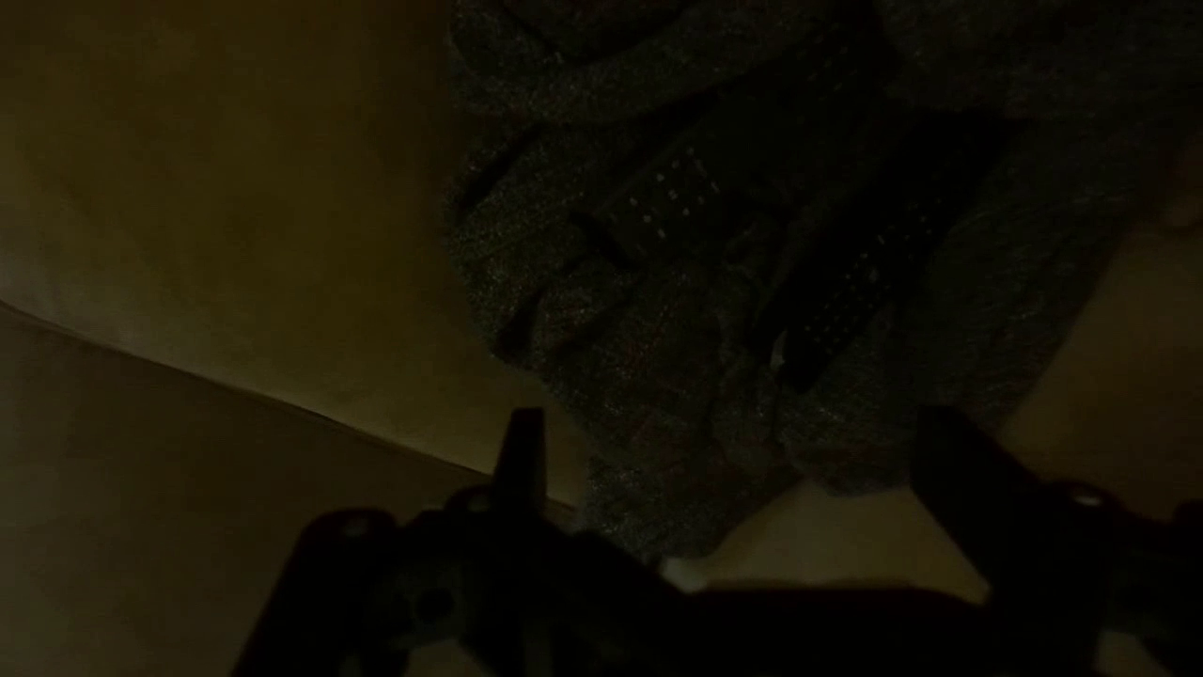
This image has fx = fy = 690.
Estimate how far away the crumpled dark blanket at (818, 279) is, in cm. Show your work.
Physical size ≈ 32.2 cm
Edges: (465, 279), (1098, 279)
Size in the image = 1098 − 465 = 633 px
Depth = focal length × physical size ÷ size in the image = 690 × 32.2 ÷ 633 = 35.1 cm
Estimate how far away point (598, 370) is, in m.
0.38
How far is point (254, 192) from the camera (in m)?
0.41
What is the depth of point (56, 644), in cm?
57.1
